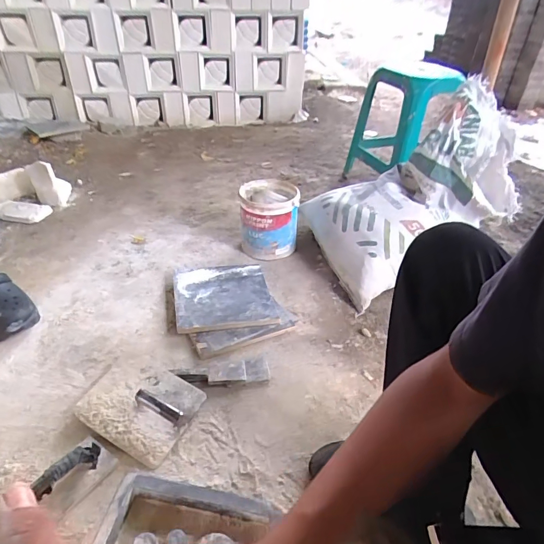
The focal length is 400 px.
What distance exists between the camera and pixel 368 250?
1.067 m

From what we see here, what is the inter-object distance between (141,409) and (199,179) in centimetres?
109.1

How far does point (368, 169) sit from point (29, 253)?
1430 mm

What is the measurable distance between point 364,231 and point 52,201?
102.9 centimetres

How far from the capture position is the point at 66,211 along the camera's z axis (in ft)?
4.366

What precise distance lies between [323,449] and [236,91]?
6.244ft

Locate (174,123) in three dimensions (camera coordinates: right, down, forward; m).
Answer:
(-0.500, -0.765, 2.076)

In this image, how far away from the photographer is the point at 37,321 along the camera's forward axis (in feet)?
2.980

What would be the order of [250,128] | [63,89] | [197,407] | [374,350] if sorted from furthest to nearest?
[250,128] → [63,89] → [374,350] → [197,407]

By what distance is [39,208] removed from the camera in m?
1.320

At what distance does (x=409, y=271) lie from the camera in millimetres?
591

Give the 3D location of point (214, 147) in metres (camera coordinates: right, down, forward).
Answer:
(-0.267, -0.582, 1.891)

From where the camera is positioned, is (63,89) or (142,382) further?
(63,89)

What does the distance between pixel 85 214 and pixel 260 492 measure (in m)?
1.025

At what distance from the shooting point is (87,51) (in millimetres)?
1716

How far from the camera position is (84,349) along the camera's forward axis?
902 millimetres

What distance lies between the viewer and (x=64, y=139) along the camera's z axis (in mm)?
1765

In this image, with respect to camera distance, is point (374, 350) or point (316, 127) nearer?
point (374, 350)

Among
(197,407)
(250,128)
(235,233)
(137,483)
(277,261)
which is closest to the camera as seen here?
(137,483)

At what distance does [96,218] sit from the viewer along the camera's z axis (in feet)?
4.265

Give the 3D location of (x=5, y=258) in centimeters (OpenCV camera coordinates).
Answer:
(-75.1, -3.9, 114.0)

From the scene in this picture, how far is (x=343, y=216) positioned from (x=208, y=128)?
1211 millimetres

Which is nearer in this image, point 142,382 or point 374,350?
point 142,382
